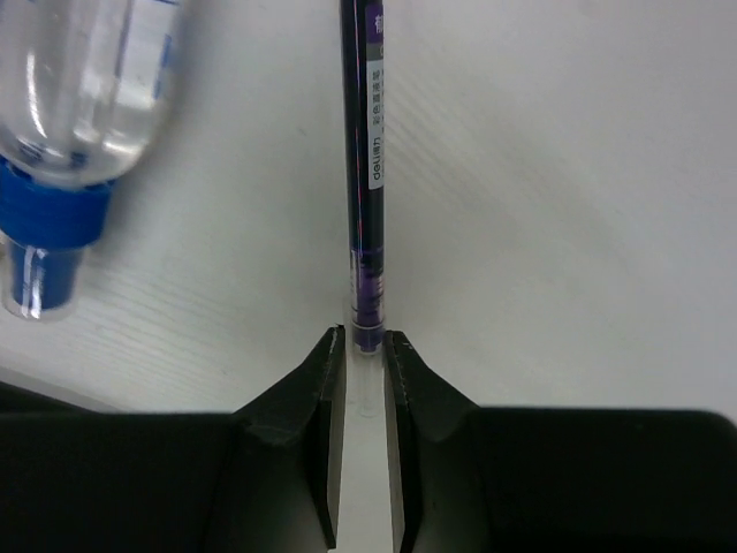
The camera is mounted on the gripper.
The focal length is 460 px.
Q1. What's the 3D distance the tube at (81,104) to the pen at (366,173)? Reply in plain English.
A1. About 6.4 cm.

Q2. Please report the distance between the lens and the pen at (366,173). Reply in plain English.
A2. It's roughly 11.6 cm from the lens.

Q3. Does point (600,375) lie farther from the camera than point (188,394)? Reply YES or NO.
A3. YES

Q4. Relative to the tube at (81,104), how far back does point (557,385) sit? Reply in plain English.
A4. It's 10.2 cm farther away.

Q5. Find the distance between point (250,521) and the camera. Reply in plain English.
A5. Somewhere near 4.6 cm.

